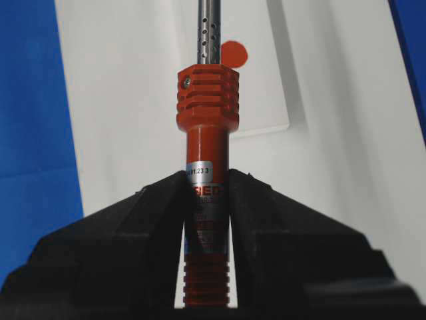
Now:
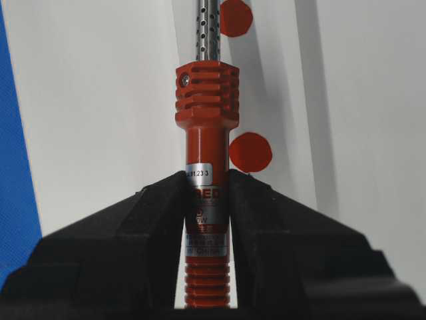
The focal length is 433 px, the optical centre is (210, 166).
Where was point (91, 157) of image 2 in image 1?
[113, 77]
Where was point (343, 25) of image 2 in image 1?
out of view
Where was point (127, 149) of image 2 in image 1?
[140, 70]
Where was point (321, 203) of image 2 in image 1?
[289, 103]
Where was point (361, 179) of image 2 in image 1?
[317, 85]
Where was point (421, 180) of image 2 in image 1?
[363, 84]
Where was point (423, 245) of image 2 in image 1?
[371, 133]
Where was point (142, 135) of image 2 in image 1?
[152, 59]
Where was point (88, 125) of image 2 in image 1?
[112, 54]
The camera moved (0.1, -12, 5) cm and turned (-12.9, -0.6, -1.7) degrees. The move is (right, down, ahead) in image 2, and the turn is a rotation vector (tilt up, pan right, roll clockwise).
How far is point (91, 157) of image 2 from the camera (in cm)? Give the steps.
In image 1: (113, 77)
Lens distortion: small
Corrected for the turn = (113, 77) rotated by (12.9, 0.6, 1.7) degrees = (115, -34)
Shift in y = -34 - 157 = -191 px
Pixels from centre = -34 - 166 = -200 px
Depth = (focal length * move down - pixels from centre * move ahead) / shift = (433 * (-12) - (-200) * 5) / (-191) = (-5196 - (-1000)) / (-191) = -4196 / (-191) = 22.0 cm
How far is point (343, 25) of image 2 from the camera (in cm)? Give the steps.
In image 1: out of view, so can't triangulate
Estimated depth ≈ 21.3 cm
